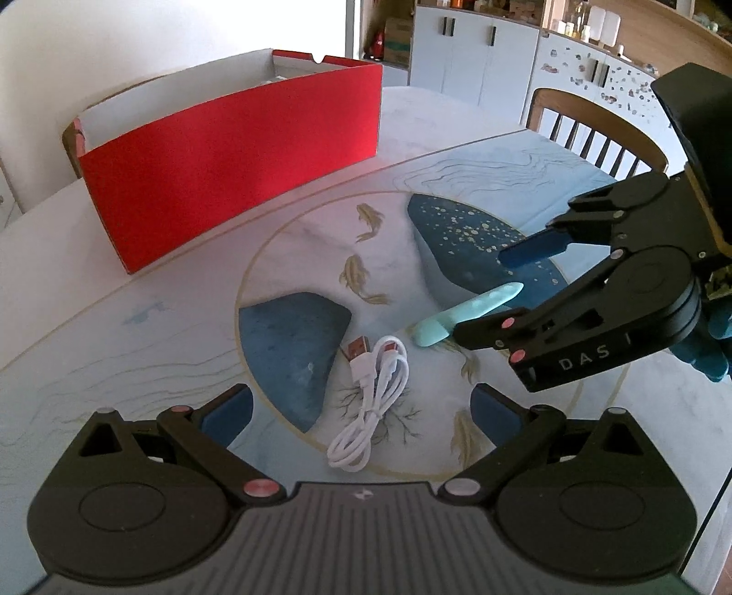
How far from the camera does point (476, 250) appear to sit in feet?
0.85

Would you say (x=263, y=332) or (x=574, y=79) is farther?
(x=574, y=79)

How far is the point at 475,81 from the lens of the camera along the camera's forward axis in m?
1.87

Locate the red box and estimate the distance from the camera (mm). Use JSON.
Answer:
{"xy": [228, 169], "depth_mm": 240}

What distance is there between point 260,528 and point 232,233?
0.25 metres

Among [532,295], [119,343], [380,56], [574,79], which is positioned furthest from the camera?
[380,56]

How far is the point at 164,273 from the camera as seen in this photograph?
232 mm

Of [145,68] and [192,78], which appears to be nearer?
[192,78]

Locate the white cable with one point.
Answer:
[370,407]

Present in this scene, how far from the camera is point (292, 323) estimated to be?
0.681 ft

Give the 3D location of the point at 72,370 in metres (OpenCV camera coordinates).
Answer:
(-0.201, 0.046, 0.171)

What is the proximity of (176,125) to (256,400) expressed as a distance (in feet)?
0.61

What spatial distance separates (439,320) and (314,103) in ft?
0.68

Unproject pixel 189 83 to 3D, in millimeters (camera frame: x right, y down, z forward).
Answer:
(-215, -274, 321)

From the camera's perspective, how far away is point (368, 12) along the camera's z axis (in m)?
2.16

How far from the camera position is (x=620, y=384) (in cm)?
17.9

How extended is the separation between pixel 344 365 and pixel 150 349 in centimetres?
12.6

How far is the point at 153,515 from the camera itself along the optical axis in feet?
0.14

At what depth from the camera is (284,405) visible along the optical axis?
172 mm
